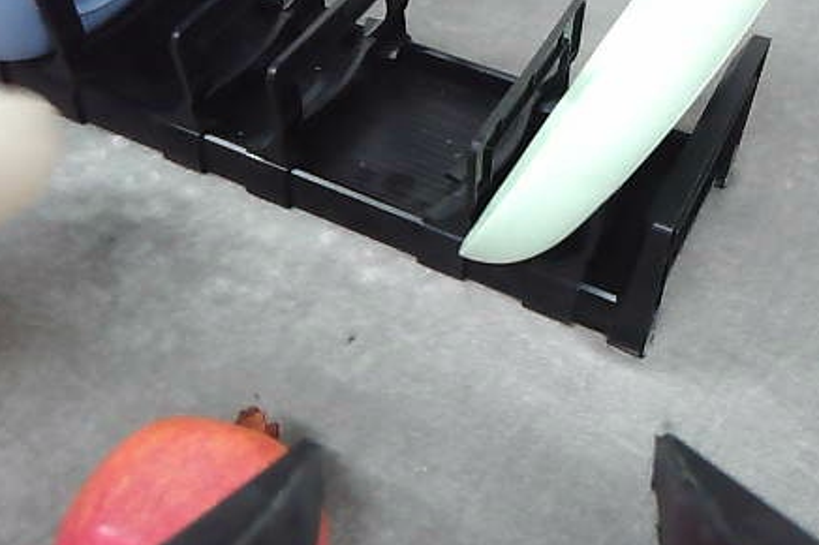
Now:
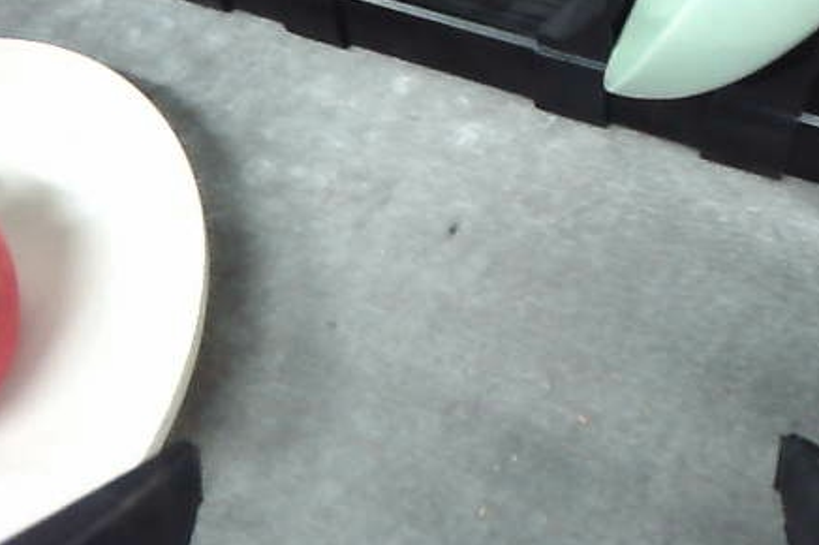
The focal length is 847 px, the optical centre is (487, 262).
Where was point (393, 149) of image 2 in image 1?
[314, 280]
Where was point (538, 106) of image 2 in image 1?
[419, 262]
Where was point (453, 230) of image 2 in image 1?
[351, 339]
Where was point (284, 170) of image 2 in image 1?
[233, 287]
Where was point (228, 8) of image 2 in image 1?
[203, 171]
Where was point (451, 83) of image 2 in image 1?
[361, 240]
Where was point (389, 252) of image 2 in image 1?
[304, 350]
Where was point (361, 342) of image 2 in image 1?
[277, 409]
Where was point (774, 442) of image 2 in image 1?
[547, 488]
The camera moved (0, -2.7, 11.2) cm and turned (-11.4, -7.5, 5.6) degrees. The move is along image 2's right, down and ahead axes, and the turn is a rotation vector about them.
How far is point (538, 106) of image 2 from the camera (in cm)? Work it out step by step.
Same point in image 1: (419, 262)
Lens distortion: small
Corrected for the turn = (419, 262) rotated by (11.4, 7.5, -5.6) degrees = (522, 93)
Disparity in x = 522 - 538 = -16 px
Pixels from centre = 522 - 487 = 35 px
Depth = (focal length · move right - pixels from centre · move ahead) / disparity = (847 · 0 - 35 · 11.2) / (-16) = (0 - 392) / (-16) = -392 / (-16) = 24.5 cm
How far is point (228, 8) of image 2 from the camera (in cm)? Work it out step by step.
Same point in image 1: (203, 171)
Lens distortion: small
Corrected for the turn = (203, 171) rotated by (11.4, 7.5, -5.6) degrees = (298, 24)
Disparity in x = 298 - 228 = 70 px
Pixels from centre = 298 - 487 = -189 px
Depth = (focal length · move right - pixels from centre · move ahead) / disparity = (847 · 0 - (-189) · 11.2) / 70 = (0 - (-2116.8)) / 70 = 2116.8 / 70 = 30.2 cm
